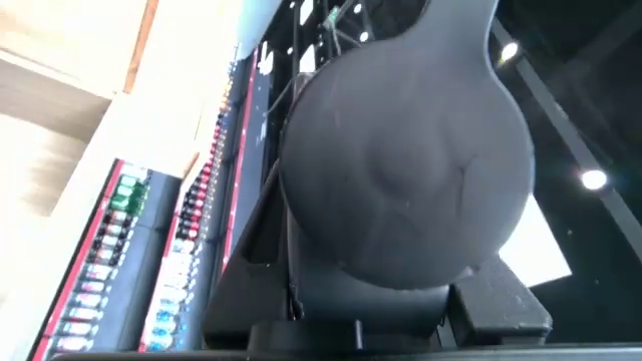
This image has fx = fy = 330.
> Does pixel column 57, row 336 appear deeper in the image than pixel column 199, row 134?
yes
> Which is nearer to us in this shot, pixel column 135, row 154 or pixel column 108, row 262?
pixel column 135, row 154
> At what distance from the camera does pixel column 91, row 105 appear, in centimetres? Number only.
60.6
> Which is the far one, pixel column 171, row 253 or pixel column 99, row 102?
pixel column 171, row 253
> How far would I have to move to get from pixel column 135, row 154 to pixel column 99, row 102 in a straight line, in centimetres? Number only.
15.7
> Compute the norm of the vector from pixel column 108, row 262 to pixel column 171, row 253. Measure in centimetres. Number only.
38.3
